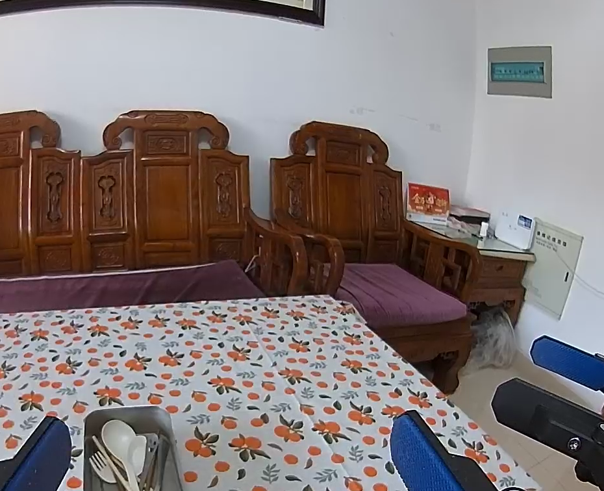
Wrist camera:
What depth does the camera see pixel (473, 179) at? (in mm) Its depth is about 2265 mm.
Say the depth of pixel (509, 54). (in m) Maybe 1.900 m.
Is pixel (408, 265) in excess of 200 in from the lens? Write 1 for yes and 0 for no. 0
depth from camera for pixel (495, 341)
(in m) I'd say 1.873 m.
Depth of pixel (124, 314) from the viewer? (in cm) 88.2 cm, roughly.
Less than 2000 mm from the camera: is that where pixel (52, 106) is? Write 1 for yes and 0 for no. 1
